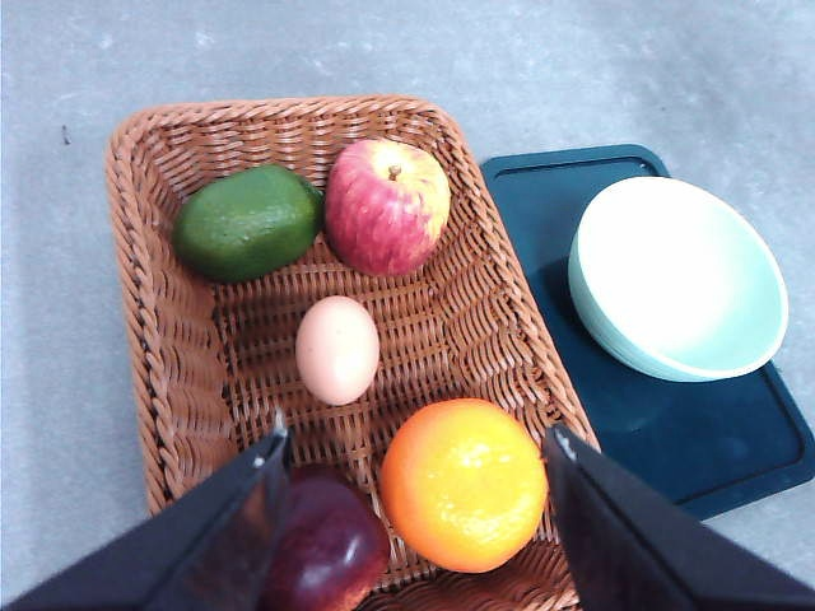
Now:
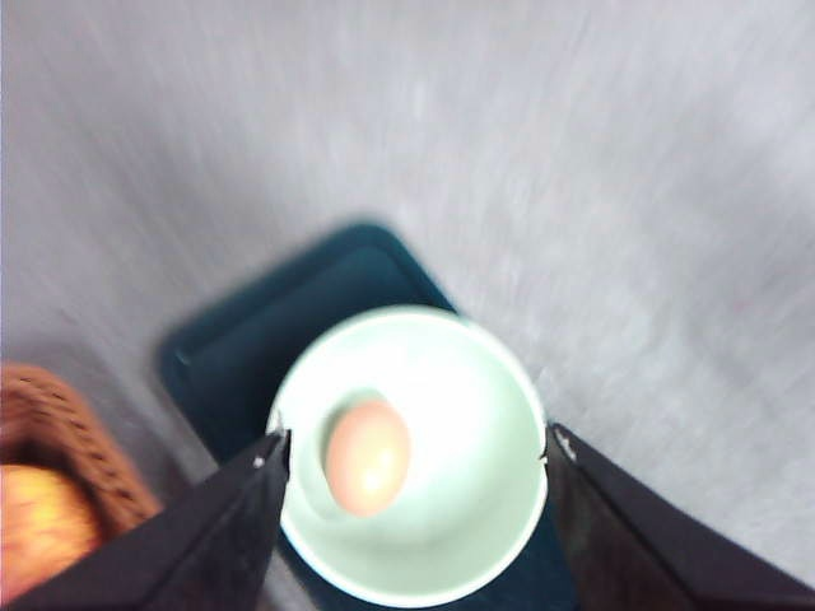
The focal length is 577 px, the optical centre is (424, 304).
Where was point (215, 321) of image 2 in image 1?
[522, 164]
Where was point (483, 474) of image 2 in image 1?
[708, 338]
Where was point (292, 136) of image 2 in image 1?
[598, 79]
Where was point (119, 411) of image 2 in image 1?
hidden
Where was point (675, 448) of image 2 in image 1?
out of view
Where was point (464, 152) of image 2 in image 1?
[723, 138]
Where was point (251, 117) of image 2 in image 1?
[572, 57]
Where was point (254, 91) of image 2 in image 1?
[578, 42]
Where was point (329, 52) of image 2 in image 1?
[636, 40]
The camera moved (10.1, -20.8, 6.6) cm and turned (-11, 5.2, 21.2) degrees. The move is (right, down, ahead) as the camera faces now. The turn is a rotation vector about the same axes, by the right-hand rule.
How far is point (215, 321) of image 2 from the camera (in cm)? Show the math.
Match in image 1: (522, 164)
Lens distortion: small
With the camera's turn undone = (522, 164) rotated by (11, -5.2, -21.2) degrees = (393, 25)
Shift in y = 25 - 321 = -296 px
Pixels from centre = 25 - 304 = -279 px
Depth = (focal length * move down - pixels from centre * move ahead) / shift = (577 * (-20.8) - (-279) * 6.6) / (-296) = (-12001.6 - (-1841.4)) / (-296) = -10160.2 / (-296) = 34.3 cm
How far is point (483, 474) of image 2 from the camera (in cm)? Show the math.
Match in image 1: (708, 338)
Lens distortion: small
With the camera's turn undone = (708, 338) rotated by (11, -5.2, -21.2) degrees = (625, 135)
Shift in y = 135 - 474 = -339 px
Pixels from centre = 135 - 304 = -169 px
Depth = (focal length * move down - pixels from centre * move ahead) / shift = (577 * (-20.8) - (-169) * 6.6) / (-339) = (-12001.6 - (-1115.4)) / (-339) = -10886.2 / (-339) = 32.1 cm
